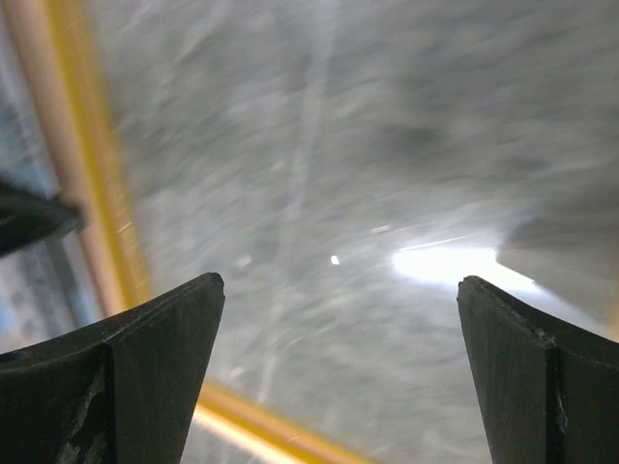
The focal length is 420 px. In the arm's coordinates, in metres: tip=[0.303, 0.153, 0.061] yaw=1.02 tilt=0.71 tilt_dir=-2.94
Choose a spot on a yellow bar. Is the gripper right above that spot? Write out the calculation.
Yellow bar: pixel (48, 26)
Spot straight below the gripper: (403, 234)
Gap right in the image ≈ -0.244 m
Gap up in the image ≈ 0.098 m
Image right, in the arm's axes = (cos(yaw), sin(yaw)) = (cos(1.02), sin(1.02)) = (0.523, 0.852)
Image up, in the arm's axes = (-sin(yaw), cos(yaw)) = (-0.852, 0.523)
Move = gap right × image right + gap up × image up = -0.244 × (0.523, 0.852) + 0.098 × (-0.852, 0.523) = (-0.211, -0.157) m
Goal = tip + move = (0.303, 0.153) + (-0.211, -0.157) = (0.092, -0.004) m
Length of the move = √((-0.211)² + (-0.157)²) = 0.263 m
Lined up (within 0.02 m)? 0.263 ≥ 0.02, so no
